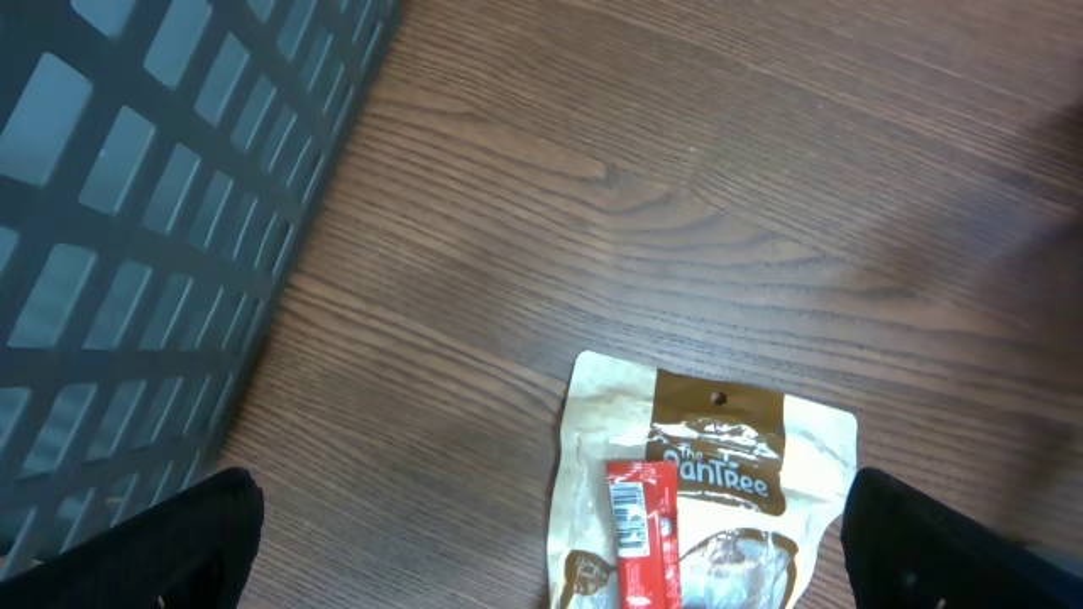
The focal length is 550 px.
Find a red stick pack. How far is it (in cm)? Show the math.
Location: (640, 479)
Endpoints: (618, 536), (675, 534)
Size in the image = √((675 - 618)² + (536 - 534)²) = 57 px
Physical size ≈ 2.7 cm
Distance = focal length · physical size / size in the image = 550 · 2.7 / 57 = 26.1 cm
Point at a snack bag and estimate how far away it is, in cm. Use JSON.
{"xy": [757, 445], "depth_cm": 27.7}
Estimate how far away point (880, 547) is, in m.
0.078
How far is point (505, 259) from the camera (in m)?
0.302
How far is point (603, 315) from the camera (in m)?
0.300
